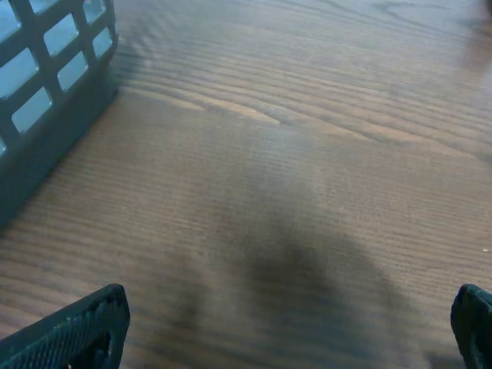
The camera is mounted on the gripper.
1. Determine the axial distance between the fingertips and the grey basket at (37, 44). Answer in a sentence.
The remaining forward travel before the fingers are even with the grey basket at (37, 44) is 10.0 centimeters.
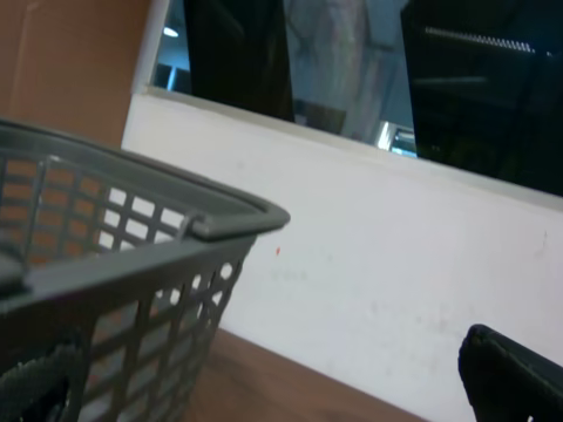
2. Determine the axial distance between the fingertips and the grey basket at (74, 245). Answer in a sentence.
The remaining forward travel before the fingers are even with the grey basket at (74, 245) is 26.4 centimeters.
